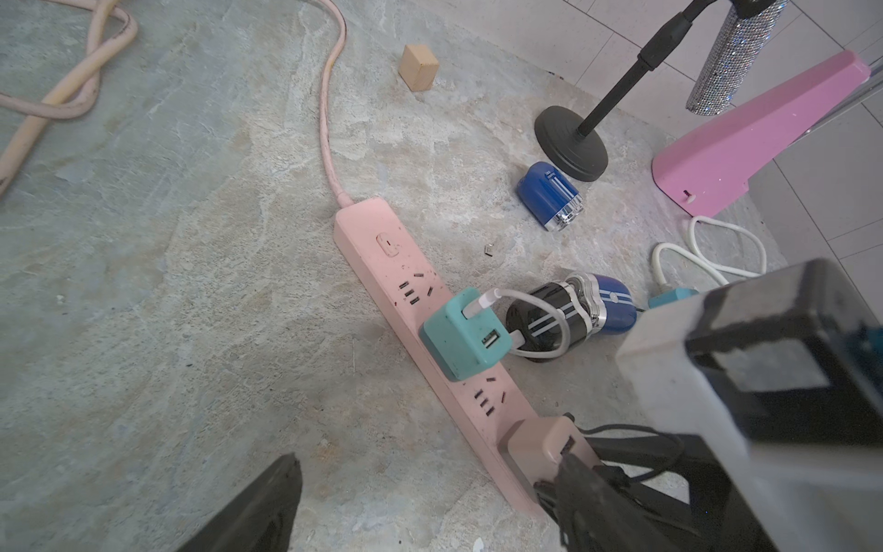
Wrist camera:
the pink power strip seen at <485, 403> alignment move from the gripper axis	Right by 4 centimetres, then down by 7 centimetres.
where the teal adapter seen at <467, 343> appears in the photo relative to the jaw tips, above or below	Above.
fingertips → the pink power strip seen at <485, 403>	13 centimetres.
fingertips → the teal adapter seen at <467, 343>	10 centimetres.
